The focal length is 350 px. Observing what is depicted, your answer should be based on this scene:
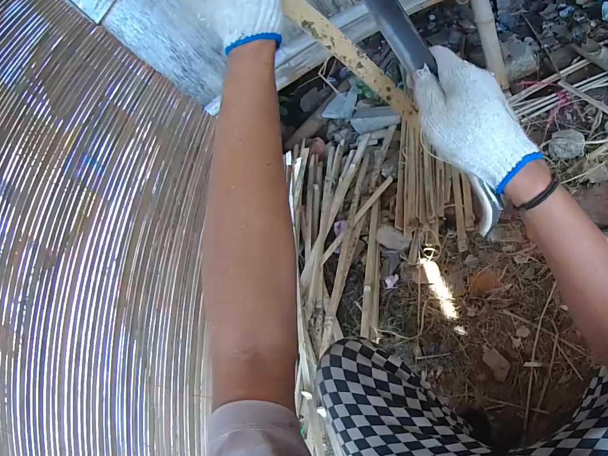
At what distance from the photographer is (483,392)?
62.0cm

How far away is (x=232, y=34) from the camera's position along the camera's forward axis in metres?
0.254

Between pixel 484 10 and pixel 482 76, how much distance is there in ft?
2.744

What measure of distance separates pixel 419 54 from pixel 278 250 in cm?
22.0

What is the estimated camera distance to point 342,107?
1453 millimetres

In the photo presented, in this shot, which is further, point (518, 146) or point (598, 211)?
point (598, 211)

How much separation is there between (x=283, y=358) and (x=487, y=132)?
247mm

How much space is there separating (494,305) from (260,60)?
0.720 metres

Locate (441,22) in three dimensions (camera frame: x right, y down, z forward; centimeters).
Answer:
(69.0, -119.0, 159.4)

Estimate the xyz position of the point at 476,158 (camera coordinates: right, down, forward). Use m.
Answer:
(0.132, -0.057, 0.243)

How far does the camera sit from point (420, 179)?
91.3 centimetres

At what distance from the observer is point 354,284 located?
980mm

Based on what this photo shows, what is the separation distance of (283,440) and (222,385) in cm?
7.2

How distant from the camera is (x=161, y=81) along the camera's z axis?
85.6cm

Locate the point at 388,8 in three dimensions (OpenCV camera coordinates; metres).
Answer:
(0.066, -0.216, 0.280)

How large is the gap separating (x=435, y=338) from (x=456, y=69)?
66.2cm

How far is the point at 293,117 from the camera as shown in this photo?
5.784ft

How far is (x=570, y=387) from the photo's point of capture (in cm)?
49.7

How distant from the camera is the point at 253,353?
0.262 metres
